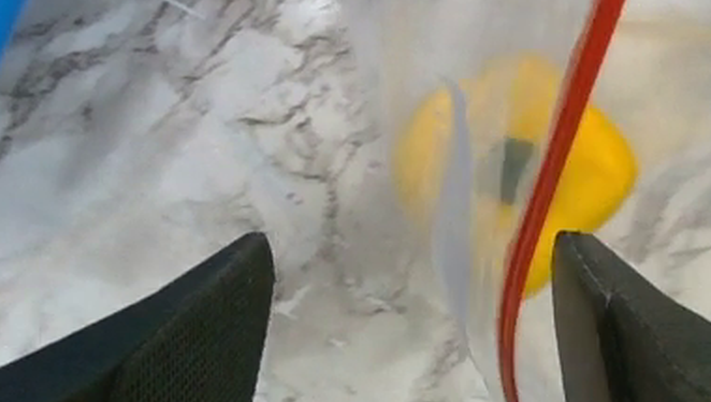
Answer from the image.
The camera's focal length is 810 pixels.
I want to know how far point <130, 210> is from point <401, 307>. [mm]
118 millimetres
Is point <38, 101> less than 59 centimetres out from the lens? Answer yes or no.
yes
